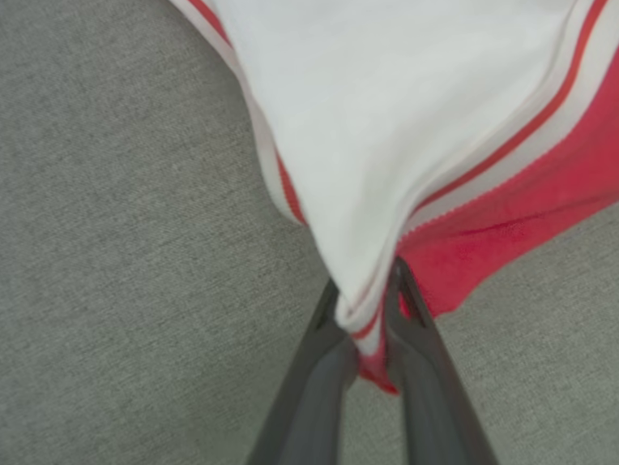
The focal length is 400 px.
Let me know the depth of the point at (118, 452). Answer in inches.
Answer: 5.7 inches.
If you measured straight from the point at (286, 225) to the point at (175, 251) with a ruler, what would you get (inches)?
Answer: 1.6 inches.
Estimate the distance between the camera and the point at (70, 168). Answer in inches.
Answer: 5.9 inches.
